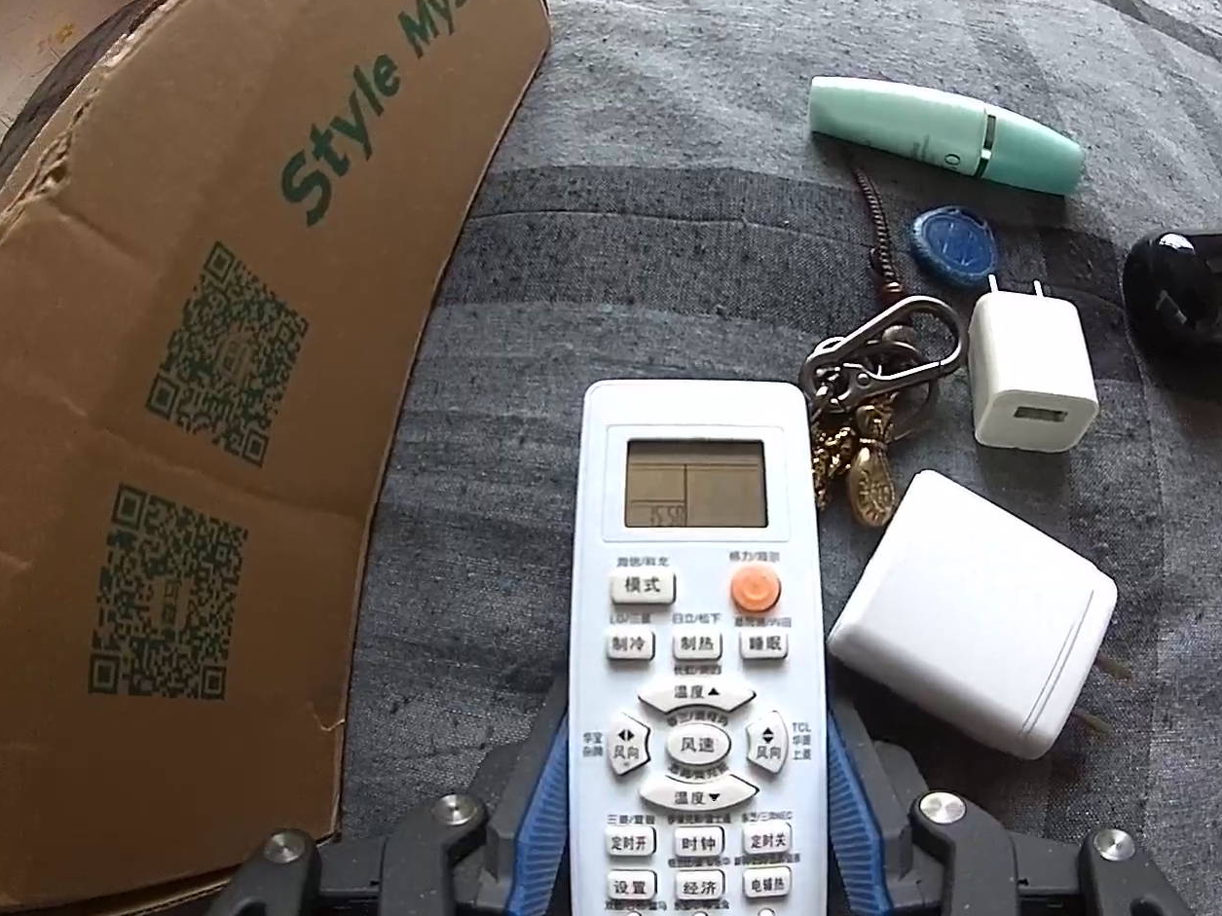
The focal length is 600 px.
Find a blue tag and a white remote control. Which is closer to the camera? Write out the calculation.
Blue tag: pixel (951, 239), depth ≈ 13.8 cm
White remote control: pixel (697, 622), depth ≈ 10.4 cm
Compare the depths: 10.4 < 13.8
Closer: white remote control
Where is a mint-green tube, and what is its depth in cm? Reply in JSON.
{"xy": [962, 134], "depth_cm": 13.2}
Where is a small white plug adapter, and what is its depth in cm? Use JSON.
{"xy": [1032, 384], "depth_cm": 11.1}
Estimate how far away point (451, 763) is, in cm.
11.7
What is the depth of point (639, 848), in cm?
9.2
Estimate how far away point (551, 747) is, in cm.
9.7
